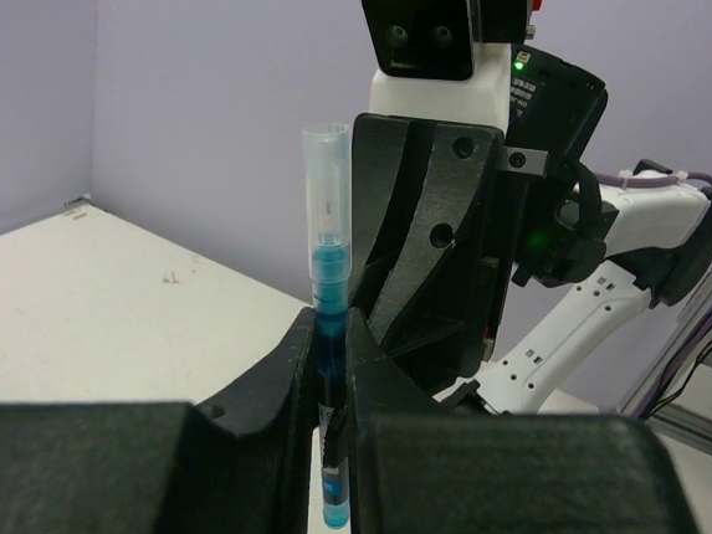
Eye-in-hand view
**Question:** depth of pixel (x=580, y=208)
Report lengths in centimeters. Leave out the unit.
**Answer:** 28.9

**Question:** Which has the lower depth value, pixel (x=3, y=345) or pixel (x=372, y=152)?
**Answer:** pixel (x=372, y=152)

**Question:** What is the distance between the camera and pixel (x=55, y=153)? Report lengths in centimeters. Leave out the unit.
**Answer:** 83.1

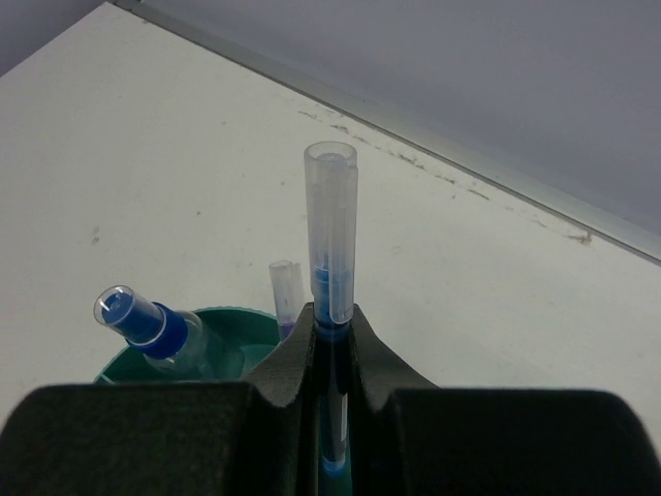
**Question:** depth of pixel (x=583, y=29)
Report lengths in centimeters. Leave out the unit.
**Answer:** 24.8

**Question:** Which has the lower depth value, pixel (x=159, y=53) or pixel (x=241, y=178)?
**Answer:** pixel (x=241, y=178)

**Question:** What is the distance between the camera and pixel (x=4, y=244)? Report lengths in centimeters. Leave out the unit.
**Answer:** 37.9

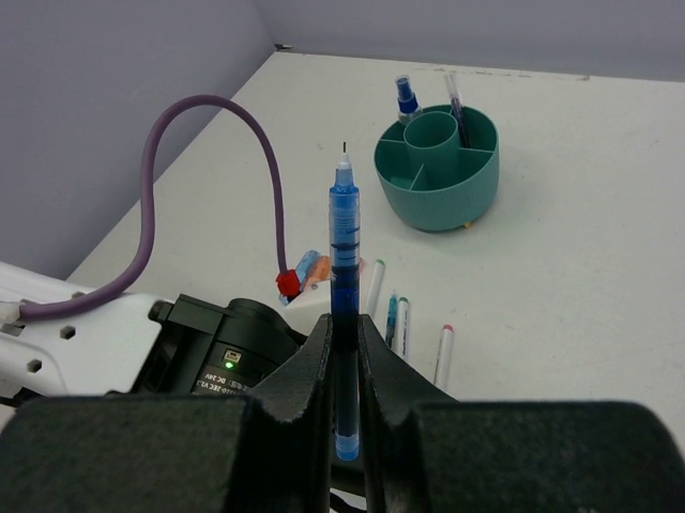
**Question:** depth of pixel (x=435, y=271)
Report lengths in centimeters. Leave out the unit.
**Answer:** 51.9

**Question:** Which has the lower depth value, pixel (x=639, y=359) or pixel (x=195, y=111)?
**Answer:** pixel (x=639, y=359)

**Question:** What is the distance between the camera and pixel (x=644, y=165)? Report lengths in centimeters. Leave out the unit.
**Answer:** 51.1

